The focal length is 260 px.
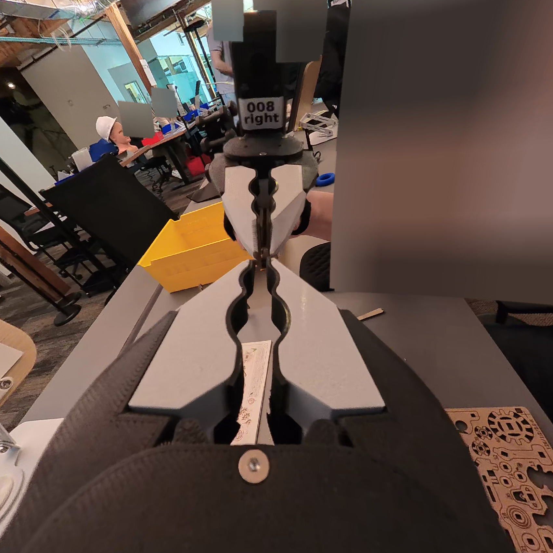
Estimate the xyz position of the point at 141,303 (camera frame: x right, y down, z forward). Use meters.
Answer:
(-0.336, 0.068, 0.625)

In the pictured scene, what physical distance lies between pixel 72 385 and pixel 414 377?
61.8 centimetres

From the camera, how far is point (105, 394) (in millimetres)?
64

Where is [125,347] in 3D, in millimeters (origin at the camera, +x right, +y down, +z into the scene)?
(-308, 145, 510)

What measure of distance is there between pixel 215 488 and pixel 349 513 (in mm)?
23

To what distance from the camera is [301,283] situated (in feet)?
0.365

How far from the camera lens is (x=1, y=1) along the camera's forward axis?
10.004ft

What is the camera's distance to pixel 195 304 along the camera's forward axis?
9.7 centimetres

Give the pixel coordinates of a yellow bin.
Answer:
(194, 256)

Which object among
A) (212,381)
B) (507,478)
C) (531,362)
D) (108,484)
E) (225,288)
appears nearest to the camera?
(108,484)

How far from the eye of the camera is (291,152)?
22.7cm

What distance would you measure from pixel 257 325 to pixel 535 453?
34.1cm

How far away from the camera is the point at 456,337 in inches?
13.00

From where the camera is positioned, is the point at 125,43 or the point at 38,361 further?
the point at 125,43

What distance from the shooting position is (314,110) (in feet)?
5.748

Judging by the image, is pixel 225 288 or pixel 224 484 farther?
pixel 225 288

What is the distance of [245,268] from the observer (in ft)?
0.392

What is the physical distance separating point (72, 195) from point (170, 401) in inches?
44.02
